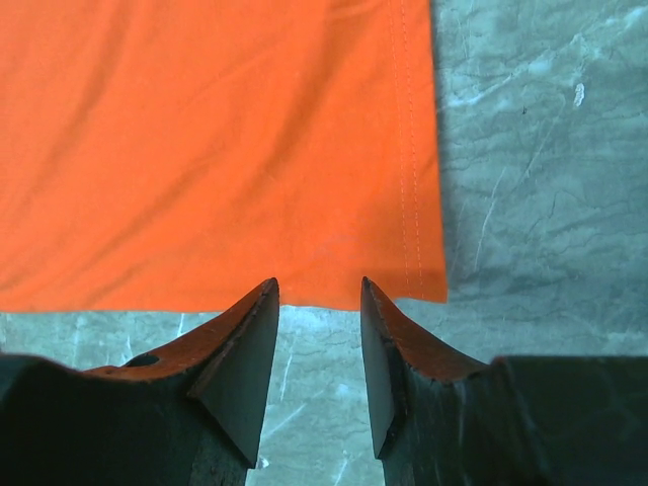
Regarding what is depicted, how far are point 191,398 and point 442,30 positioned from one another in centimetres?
17.9

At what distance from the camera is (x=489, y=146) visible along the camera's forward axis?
0.583 ft

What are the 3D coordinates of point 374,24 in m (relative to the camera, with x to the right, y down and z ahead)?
(0.019, -0.099, 0.181)

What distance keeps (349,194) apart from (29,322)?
0.893ft

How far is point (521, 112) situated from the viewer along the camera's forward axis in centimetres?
17.1

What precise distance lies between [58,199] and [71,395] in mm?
274

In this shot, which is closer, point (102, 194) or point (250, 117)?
point (250, 117)

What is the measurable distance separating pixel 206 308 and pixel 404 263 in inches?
4.93

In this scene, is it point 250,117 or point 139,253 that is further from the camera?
point 139,253

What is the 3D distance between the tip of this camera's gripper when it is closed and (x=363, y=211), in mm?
63

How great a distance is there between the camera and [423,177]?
18.0cm

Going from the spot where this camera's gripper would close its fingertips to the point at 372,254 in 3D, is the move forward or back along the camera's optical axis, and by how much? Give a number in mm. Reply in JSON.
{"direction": "forward", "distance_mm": 52}

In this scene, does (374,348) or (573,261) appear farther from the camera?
(573,261)

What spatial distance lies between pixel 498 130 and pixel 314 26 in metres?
0.10

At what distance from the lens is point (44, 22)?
23.9cm

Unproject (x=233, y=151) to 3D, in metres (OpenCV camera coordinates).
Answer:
(-0.053, -0.048, 0.214)

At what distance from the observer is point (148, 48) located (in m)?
0.22

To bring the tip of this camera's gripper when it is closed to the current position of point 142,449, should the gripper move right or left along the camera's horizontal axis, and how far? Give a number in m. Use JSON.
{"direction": "left", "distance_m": 0.020}

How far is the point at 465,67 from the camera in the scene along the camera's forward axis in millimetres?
175

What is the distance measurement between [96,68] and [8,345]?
0.23 m

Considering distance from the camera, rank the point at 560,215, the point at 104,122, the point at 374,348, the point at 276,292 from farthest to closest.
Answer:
1. the point at 104,122
2. the point at 560,215
3. the point at 276,292
4. the point at 374,348

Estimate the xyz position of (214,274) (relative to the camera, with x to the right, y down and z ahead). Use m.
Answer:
(-0.069, 0.020, 0.234)

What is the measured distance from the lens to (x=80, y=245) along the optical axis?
261mm

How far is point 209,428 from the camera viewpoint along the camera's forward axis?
70 mm

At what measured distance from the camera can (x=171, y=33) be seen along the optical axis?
0.705 ft

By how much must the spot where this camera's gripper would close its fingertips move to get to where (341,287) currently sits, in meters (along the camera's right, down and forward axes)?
(0.010, 0.006, 0.061)

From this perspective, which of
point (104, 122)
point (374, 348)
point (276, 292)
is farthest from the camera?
point (104, 122)
